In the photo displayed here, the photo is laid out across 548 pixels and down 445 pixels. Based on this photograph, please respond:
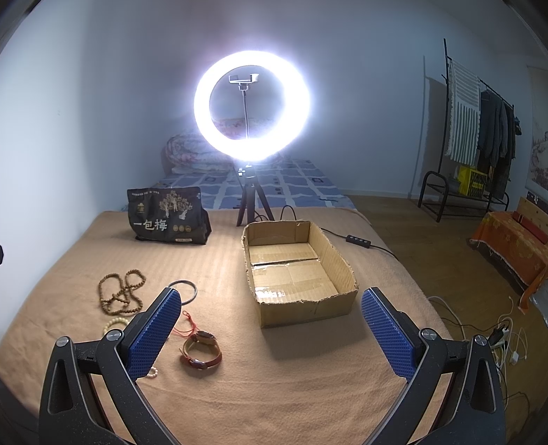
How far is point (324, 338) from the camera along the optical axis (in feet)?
0.981

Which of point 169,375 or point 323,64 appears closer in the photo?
point 169,375

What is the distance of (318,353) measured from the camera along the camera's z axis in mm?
275

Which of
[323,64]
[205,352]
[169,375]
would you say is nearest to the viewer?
[169,375]

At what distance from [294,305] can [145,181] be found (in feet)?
3.524

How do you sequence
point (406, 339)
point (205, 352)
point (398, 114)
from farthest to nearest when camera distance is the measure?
point (398, 114) > point (205, 352) > point (406, 339)

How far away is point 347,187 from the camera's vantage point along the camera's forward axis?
187.9cm

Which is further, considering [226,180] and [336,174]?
[336,174]

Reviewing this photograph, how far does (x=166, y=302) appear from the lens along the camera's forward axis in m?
0.088

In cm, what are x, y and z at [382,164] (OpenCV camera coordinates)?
(101.7, -54.2, 178.1)

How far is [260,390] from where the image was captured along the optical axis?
0.220 m

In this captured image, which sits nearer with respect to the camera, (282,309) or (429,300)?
(282,309)

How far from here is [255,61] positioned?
0.372 meters

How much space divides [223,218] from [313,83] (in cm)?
142.5

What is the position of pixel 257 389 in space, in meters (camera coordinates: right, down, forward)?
(-0.021, 0.221, 0.222)

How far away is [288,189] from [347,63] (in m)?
1.340

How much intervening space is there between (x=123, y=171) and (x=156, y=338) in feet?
3.280

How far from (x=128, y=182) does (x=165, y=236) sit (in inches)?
21.91

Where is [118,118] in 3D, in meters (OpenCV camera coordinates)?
(-0.677, -0.460, 0.678)

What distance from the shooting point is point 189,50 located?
46.84 inches

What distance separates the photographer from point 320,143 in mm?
1687

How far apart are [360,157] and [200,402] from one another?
195.8 cm

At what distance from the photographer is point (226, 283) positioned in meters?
0.409
